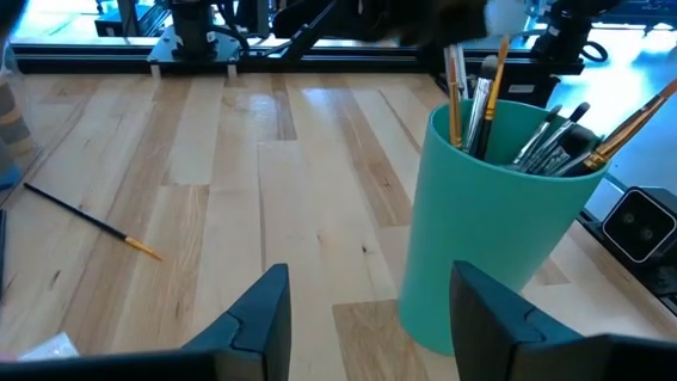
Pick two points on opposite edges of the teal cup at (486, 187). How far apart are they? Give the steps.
Real size ≈ 13.5 cm
Opposite edges: (398, 305), (545, 110)
Apparent size = √((545 − 398)² + (305 − 110)²) = 244 px
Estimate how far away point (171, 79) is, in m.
0.536
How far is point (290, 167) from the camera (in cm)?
37.7
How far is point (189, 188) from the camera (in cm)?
34.3
